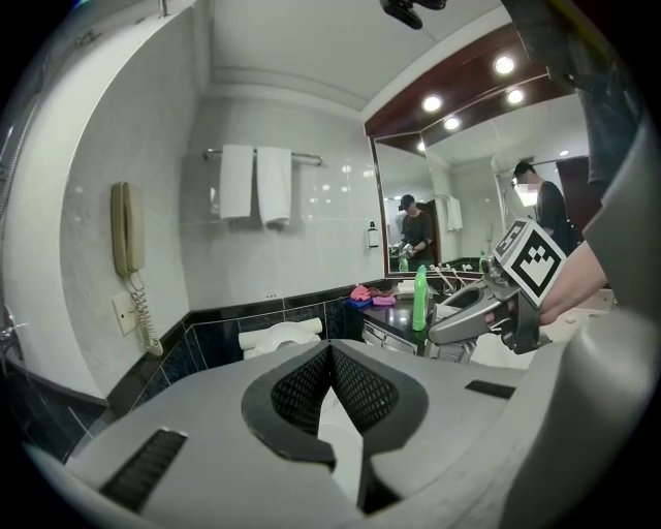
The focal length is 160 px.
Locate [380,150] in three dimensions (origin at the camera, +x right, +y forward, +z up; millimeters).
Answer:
(408, 991, 824)

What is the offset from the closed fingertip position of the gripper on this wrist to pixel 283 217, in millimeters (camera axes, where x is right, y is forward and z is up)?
(-188, 525, 234)

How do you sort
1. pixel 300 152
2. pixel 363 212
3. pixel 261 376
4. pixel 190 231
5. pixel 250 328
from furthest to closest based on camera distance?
pixel 363 212 > pixel 300 152 > pixel 250 328 > pixel 190 231 > pixel 261 376

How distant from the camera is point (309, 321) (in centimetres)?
77.0

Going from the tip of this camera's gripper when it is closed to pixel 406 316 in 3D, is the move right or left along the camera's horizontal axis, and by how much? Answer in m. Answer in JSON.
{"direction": "right", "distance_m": 0.350}

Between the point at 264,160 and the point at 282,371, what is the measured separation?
79.8 centimetres

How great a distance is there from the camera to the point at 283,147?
732 mm

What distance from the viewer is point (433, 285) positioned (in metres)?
0.90

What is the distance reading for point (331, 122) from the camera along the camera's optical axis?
855mm

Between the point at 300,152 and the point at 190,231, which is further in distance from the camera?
the point at 300,152

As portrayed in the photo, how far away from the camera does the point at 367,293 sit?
888mm

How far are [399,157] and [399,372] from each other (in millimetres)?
1309

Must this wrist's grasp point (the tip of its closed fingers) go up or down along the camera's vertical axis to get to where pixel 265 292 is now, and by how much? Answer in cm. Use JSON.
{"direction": "down", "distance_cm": 10.7}

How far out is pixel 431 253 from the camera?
95.1 centimetres

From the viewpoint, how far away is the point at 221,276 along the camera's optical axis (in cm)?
63.2

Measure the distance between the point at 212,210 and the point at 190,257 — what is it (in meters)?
0.24

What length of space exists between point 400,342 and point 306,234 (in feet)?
2.18

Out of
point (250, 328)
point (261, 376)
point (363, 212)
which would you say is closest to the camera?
point (261, 376)

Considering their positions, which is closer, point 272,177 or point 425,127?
point 272,177

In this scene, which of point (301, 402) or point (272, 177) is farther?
point (272, 177)

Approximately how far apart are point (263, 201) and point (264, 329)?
608 mm

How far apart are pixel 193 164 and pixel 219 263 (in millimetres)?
511

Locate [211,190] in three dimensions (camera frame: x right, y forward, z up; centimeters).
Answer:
(-53.6, 59.5, 32.5)

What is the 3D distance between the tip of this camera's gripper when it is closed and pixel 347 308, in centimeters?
80.3

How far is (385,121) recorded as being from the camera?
0.83 meters

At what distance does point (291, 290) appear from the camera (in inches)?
30.50

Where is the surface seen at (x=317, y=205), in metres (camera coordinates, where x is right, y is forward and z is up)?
(-0.047, 0.826, 0.302)
